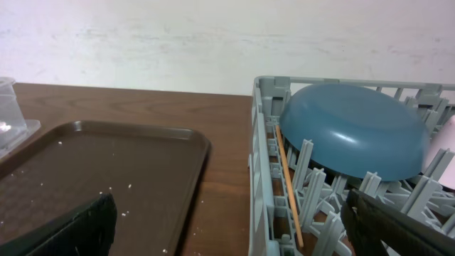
**Question:** I need to know whether the chopstick at column 293, row 202 is less than 50 cm from the hand's fingertips. Answer yes or no.
**Answer:** Yes.

